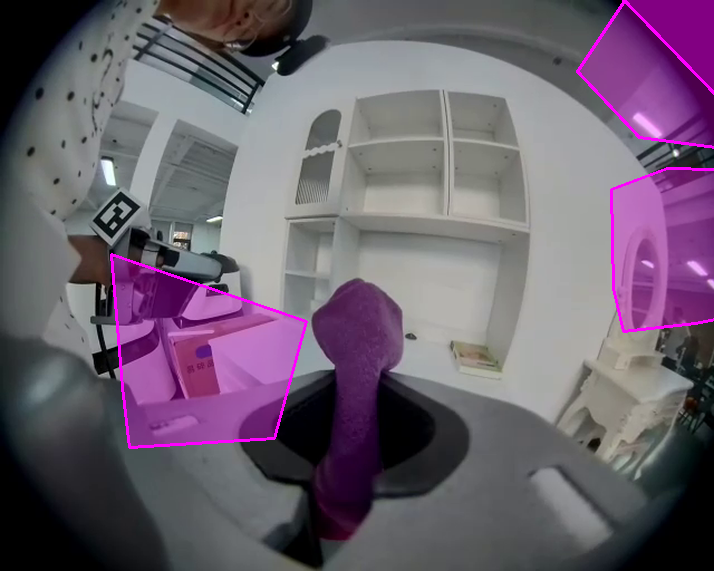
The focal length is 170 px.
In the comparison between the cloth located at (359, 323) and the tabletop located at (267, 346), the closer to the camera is the cloth.
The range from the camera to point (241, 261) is 1.303 m.
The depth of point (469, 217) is 0.459 m.
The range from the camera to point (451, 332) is 0.708 m.
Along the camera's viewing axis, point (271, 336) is 0.614 m out.
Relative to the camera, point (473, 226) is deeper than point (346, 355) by 0.388 m.
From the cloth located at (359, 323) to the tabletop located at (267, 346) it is 0.569 m.
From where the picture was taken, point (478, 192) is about 0.622 m away.
